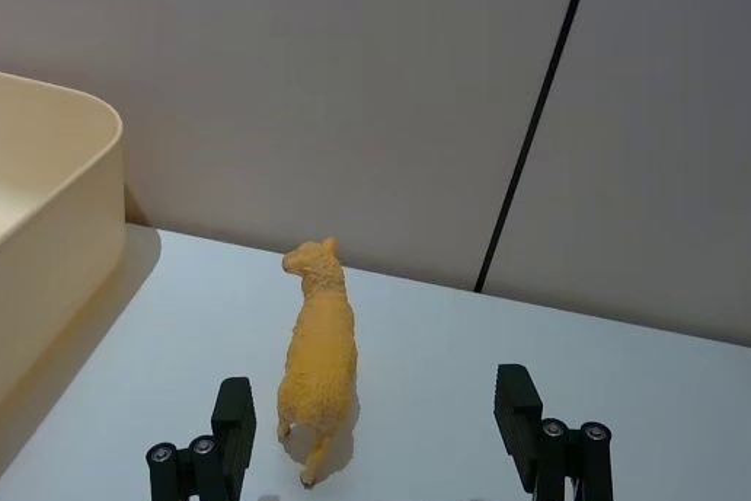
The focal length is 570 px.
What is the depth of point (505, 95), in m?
0.297
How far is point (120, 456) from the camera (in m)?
0.235
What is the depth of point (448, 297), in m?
0.341
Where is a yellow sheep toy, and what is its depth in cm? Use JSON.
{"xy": [319, 354], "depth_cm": 21.8}
